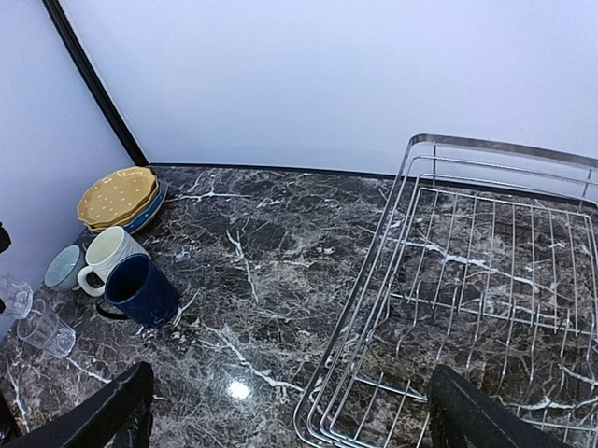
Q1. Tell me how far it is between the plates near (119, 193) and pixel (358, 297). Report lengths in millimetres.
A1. 560

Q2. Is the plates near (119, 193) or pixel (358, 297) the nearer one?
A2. pixel (358, 297)

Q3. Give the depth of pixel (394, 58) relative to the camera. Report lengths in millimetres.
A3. 403

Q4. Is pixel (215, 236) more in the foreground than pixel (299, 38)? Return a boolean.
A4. false

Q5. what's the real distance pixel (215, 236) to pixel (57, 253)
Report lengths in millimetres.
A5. 520

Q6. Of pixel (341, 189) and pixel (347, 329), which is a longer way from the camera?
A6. pixel (341, 189)

